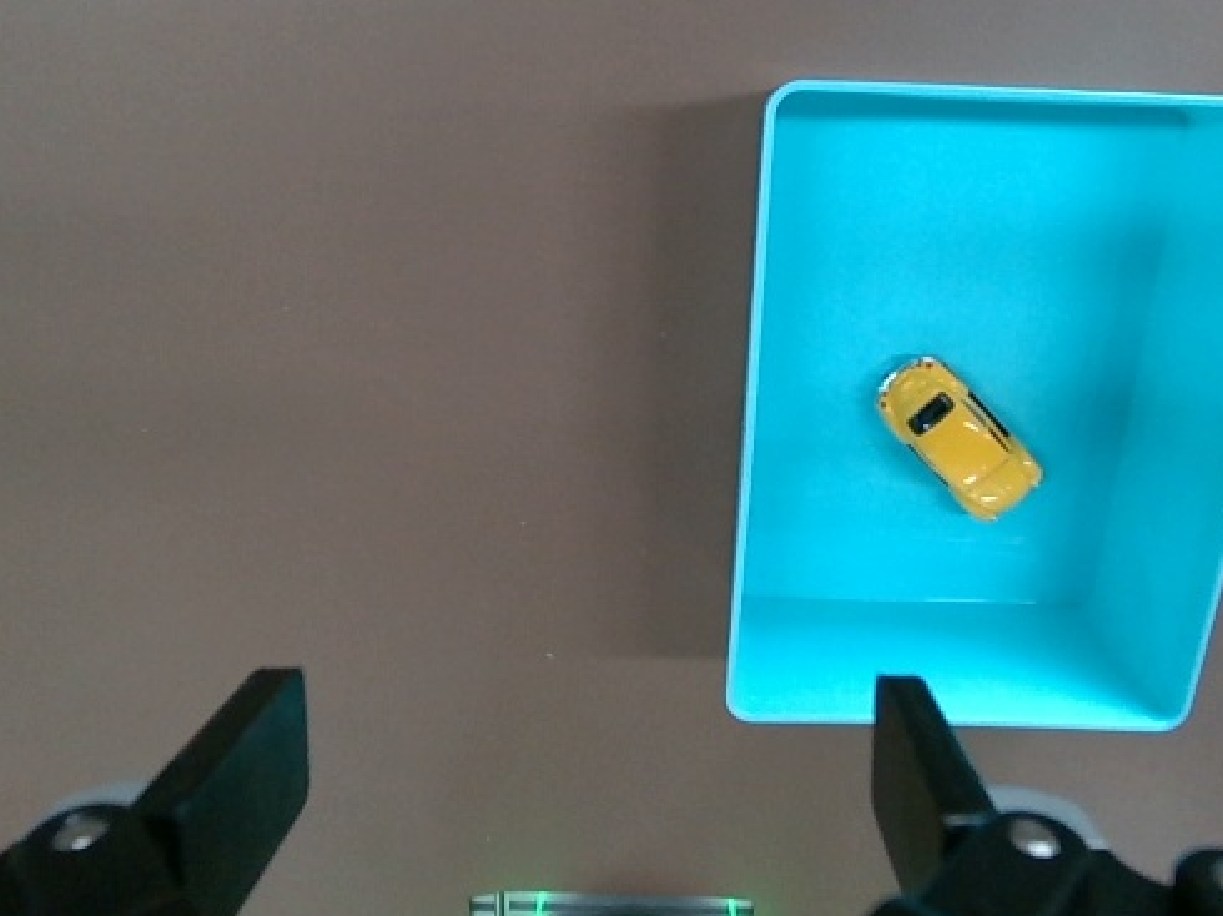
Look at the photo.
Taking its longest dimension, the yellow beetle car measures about 3.9 in.
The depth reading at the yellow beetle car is 20.5 in.
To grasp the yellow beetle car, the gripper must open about 1.8 in.
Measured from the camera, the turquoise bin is 20.6 in away.
